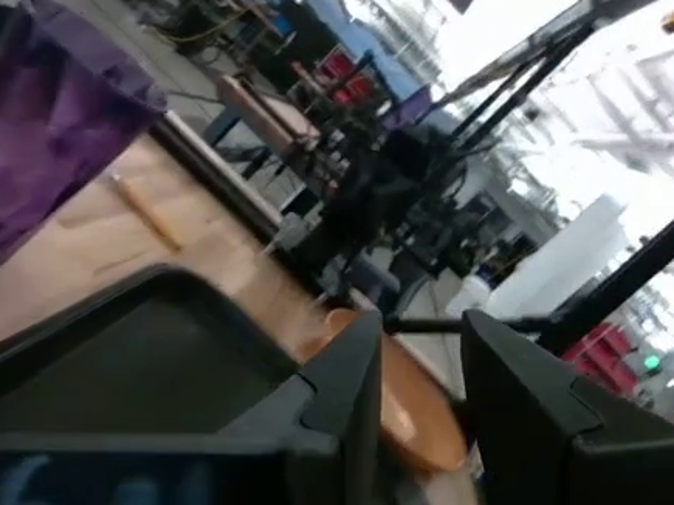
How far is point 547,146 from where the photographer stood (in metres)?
5.051

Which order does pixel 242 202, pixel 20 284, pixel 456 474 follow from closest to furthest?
pixel 20 284 < pixel 456 474 < pixel 242 202

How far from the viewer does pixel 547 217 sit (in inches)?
200.06

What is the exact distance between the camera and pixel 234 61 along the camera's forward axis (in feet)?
16.738

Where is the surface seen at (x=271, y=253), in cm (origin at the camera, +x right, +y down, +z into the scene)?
(-9.6, 0.1, 76.4)

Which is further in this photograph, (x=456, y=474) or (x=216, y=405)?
(x=456, y=474)

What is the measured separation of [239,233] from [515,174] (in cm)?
494.2

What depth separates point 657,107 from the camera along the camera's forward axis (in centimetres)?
387.8

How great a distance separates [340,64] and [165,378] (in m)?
4.741

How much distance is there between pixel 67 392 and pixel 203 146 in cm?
60.3

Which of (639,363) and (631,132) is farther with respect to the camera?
(639,363)

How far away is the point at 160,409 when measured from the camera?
0.363m

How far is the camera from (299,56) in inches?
187.38

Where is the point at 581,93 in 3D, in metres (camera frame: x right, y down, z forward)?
(2.393, -1.555, 4.680)

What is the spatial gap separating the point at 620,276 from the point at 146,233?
0.658 m

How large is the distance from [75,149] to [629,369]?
5702 millimetres

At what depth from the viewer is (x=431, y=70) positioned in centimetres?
478.9

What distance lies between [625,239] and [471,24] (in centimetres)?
245.7

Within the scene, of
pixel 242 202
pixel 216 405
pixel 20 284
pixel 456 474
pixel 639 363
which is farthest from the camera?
pixel 639 363

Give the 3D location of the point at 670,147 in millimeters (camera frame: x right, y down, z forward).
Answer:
(2845, -895, 4018)

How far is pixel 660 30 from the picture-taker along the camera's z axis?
10.239ft

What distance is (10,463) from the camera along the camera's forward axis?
38 millimetres

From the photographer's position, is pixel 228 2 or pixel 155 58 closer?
pixel 155 58
